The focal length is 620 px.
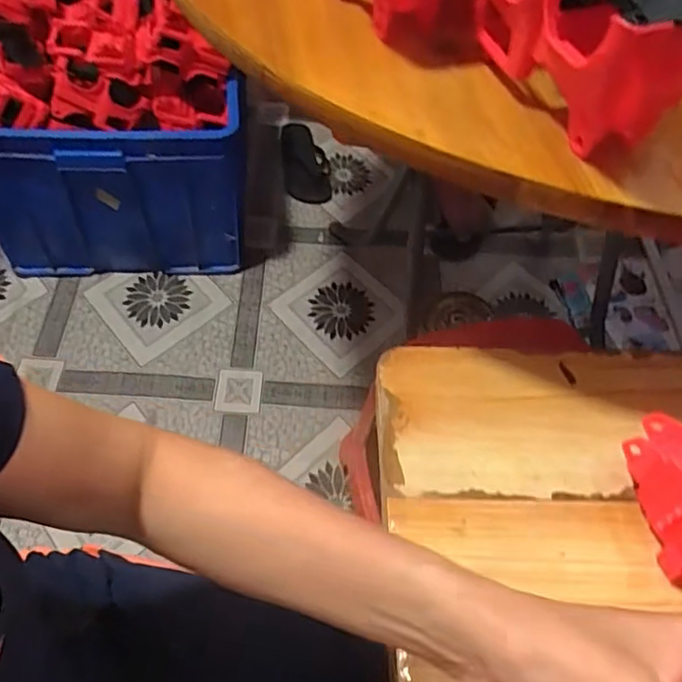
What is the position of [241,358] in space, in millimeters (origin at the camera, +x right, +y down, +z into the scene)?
(-189, 33, 1159)

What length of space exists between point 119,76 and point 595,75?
925 millimetres

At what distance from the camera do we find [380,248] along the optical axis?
4.359ft

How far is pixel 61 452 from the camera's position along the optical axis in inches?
12.03

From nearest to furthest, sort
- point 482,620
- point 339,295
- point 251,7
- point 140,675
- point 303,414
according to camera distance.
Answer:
point 482,620, point 140,675, point 251,7, point 303,414, point 339,295

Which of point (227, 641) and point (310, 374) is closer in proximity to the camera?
point (227, 641)

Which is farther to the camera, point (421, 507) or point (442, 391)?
point (442, 391)

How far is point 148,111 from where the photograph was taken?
3.387 feet

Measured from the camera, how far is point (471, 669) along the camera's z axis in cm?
26.6

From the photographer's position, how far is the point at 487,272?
142.7cm

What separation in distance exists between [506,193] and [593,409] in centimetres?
20.2

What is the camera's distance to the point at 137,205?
1.082 metres

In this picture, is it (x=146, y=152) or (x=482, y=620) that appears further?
(x=146, y=152)

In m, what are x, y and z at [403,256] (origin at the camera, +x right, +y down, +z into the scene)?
(0.133, -0.180, 1.337)

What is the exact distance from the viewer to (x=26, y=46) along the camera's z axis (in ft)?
3.715

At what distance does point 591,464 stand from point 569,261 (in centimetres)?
98.5

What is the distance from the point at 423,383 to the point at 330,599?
23.0 centimetres

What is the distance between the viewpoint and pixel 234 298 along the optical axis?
4.092 feet

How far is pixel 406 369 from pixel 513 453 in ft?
0.344

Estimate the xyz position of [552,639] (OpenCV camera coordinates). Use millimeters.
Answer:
(84, 119, 247)

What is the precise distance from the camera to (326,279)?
1.287m

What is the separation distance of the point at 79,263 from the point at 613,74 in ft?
3.512

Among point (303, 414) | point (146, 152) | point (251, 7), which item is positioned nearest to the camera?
point (251, 7)
